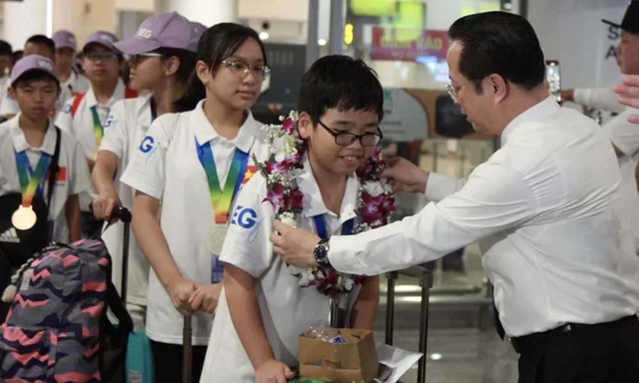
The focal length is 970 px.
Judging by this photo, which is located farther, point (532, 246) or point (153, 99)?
point (153, 99)

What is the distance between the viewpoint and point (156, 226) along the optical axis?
337cm

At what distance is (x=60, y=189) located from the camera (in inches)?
195

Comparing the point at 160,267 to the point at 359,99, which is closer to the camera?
the point at 359,99

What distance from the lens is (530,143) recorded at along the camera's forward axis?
2.51 m

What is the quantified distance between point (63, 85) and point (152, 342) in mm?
5203

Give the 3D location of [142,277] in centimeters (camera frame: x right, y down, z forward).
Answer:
(-70, 34, 384)

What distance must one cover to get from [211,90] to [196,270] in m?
0.64

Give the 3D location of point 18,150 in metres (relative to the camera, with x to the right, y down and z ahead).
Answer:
(-1.52, -0.20, 4.91)

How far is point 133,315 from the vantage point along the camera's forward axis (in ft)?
13.0

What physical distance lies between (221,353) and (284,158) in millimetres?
598

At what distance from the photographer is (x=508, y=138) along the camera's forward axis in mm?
2594

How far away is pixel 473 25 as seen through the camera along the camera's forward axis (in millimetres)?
2607

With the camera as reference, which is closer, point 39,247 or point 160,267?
point 160,267

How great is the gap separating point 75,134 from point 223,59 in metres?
2.80

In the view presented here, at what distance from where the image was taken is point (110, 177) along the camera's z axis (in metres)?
4.11

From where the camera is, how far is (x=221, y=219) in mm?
3363

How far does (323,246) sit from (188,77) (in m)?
1.68

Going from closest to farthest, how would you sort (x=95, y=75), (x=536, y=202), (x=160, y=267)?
(x=536, y=202) → (x=160, y=267) → (x=95, y=75)

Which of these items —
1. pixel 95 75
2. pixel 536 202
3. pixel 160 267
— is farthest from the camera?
pixel 95 75

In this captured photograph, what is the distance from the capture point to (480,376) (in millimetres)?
5984

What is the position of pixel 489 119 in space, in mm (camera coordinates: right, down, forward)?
(464, -197, 2664)

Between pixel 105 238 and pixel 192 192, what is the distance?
1024mm
